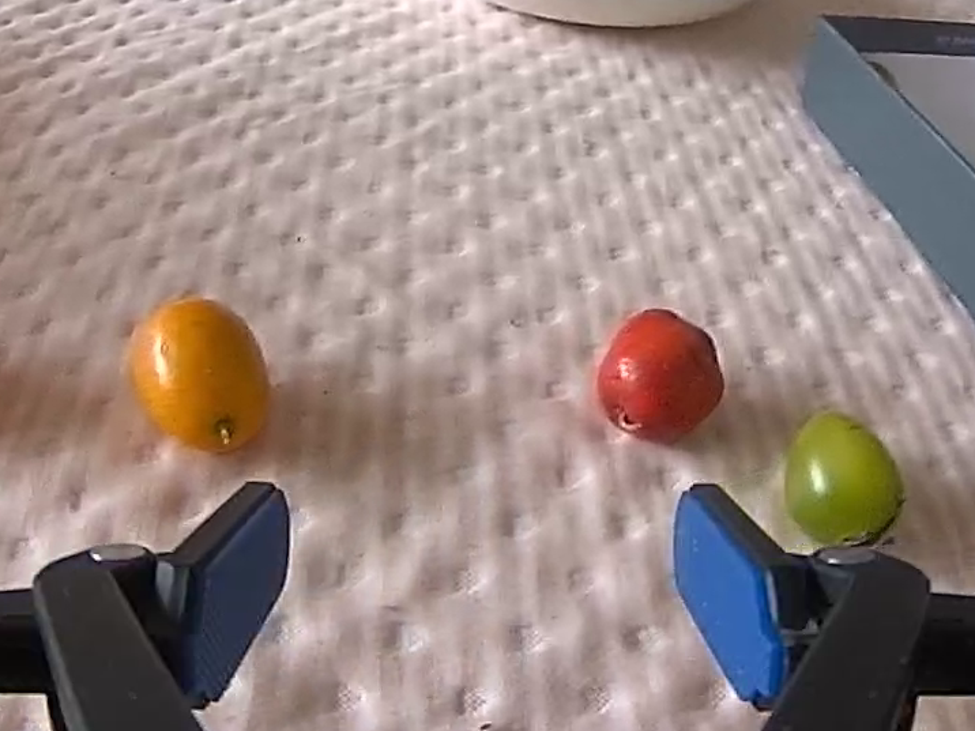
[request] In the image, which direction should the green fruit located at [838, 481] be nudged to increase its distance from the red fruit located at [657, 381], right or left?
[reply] right
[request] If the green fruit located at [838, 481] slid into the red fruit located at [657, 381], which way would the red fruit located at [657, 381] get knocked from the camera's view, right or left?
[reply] left
